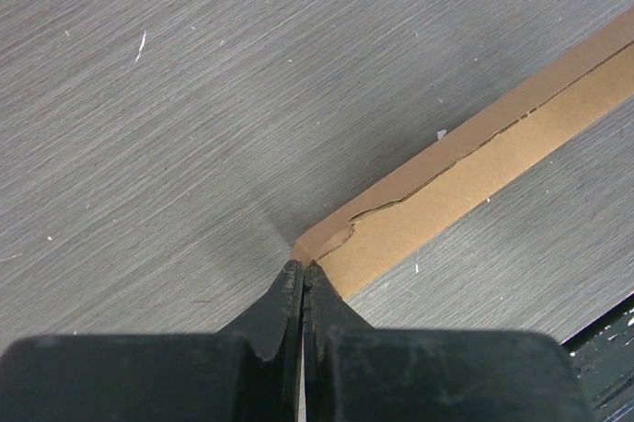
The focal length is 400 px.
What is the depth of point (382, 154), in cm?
30.9
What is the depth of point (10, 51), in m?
0.295
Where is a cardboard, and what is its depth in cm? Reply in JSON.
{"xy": [423, 197], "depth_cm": 16.8}
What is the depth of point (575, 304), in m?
0.314
